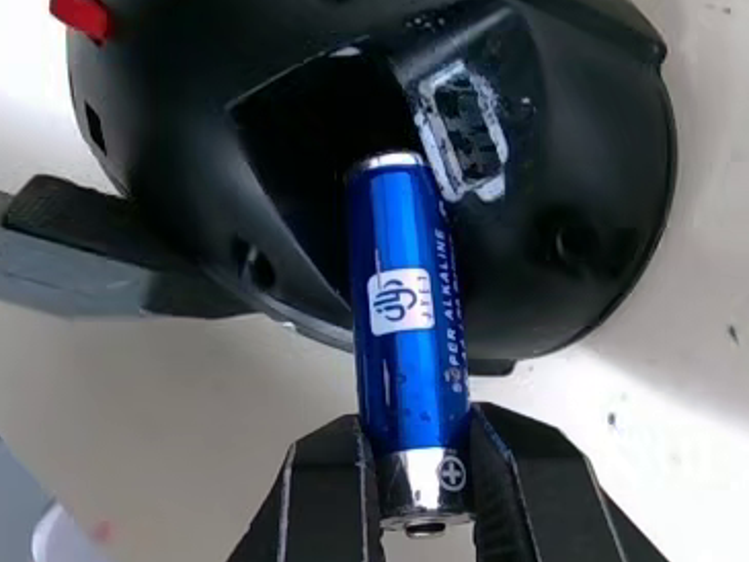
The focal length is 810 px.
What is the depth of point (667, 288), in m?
0.111
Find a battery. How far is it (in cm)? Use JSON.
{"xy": [411, 374], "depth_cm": 9.6}
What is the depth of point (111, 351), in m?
0.180
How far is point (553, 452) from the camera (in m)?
0.085
